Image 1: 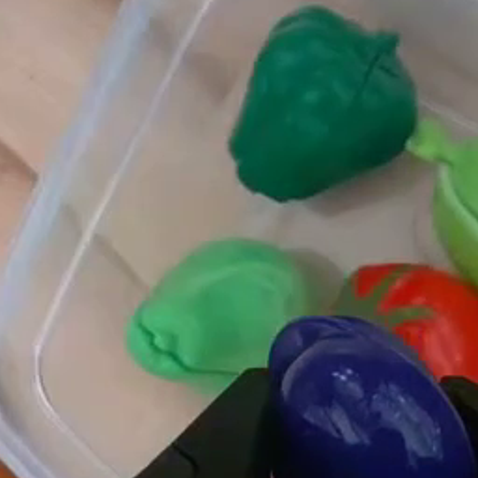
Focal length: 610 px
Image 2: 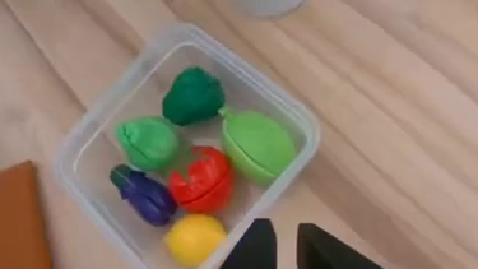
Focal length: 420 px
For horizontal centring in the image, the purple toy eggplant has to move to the right.
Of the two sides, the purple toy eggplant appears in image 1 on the right.
